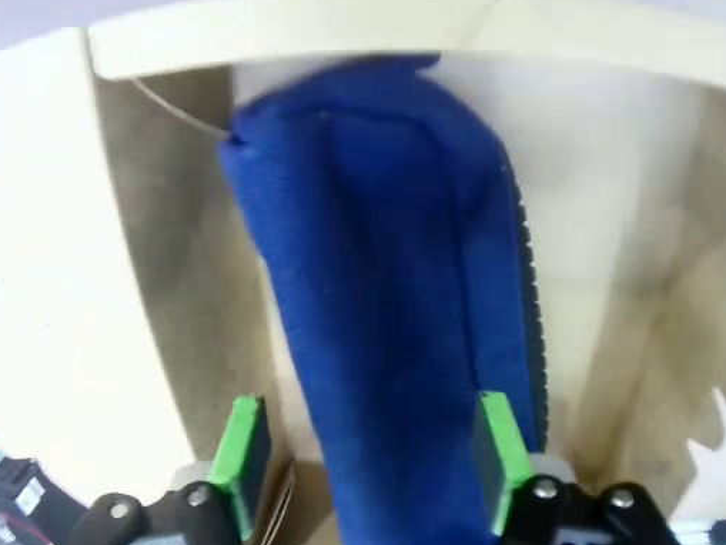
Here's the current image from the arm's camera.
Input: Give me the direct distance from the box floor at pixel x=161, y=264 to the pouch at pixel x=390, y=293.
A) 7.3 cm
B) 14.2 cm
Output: A
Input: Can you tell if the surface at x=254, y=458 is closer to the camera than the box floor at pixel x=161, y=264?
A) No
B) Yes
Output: B
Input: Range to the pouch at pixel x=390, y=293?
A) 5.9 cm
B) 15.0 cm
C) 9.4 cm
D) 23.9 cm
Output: B
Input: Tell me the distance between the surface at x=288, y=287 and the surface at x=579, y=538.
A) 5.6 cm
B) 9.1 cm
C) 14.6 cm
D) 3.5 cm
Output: B
